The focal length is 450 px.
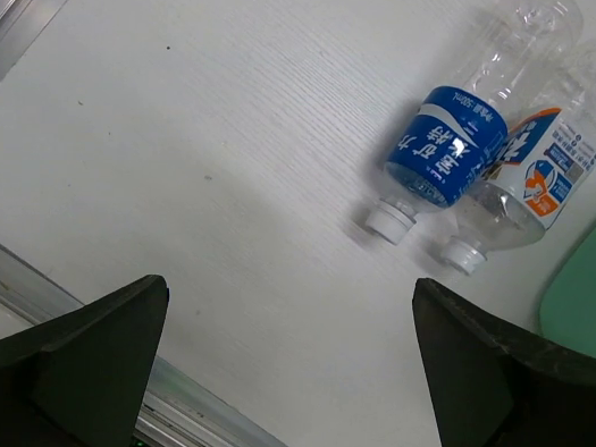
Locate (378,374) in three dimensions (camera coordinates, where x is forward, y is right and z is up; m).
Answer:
(0.371, 0.068, -0.128)

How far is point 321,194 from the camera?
353 millimetres

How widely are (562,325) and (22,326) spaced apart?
1.364 ft

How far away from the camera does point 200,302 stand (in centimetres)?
34.7

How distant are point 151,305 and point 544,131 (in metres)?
0.294

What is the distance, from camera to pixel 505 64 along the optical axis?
1.191 ft

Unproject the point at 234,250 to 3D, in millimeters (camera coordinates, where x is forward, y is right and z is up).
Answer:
(348, -49, -21)

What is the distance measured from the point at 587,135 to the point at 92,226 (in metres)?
0.366

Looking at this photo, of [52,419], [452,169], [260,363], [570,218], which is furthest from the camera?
[570,218]

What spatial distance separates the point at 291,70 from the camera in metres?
0.343

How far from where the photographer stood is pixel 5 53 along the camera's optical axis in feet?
1.044

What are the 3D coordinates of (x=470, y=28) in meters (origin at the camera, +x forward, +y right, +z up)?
(0.359, 0.139, 0.157)

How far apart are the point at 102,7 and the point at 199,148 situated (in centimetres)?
11.9

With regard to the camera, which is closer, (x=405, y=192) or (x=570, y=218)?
(x=405, y=192)

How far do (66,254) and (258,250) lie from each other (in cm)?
14.3

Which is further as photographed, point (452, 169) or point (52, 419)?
point (452, 169)

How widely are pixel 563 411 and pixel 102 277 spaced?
0.332m

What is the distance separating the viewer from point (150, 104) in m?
0.332

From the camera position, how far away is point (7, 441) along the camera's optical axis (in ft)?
0.237

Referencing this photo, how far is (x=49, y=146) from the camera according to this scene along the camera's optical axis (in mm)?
325

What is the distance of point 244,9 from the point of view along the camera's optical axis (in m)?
0.336

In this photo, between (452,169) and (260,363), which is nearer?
(452,169)

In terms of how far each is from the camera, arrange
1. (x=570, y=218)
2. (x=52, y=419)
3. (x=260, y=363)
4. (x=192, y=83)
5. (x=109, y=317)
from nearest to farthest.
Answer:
(x=52, y=419)
(x=109, y=317)
(x=192, y=83)
(x=260, y=363)
(x=570, y=218)
